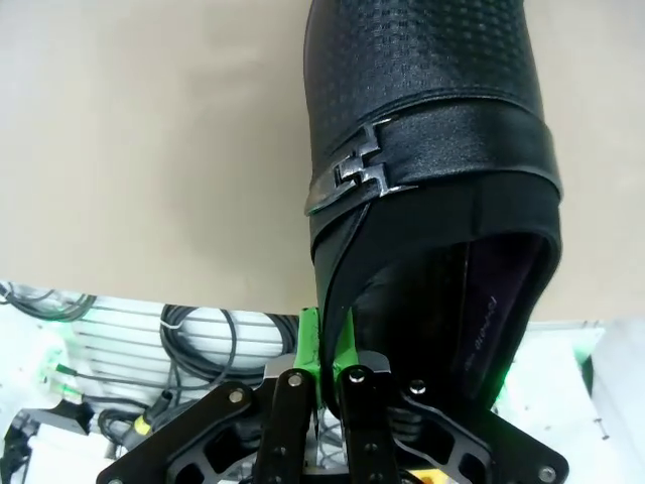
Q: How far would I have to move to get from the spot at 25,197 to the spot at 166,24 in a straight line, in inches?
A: 6.0 inches
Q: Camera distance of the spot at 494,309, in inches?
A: 4.3 inches
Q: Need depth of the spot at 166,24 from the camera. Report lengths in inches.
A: 5.6 inches
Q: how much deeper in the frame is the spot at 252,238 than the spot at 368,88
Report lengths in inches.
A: 4.5 inches
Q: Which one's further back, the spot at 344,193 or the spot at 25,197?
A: the spot at 25,197
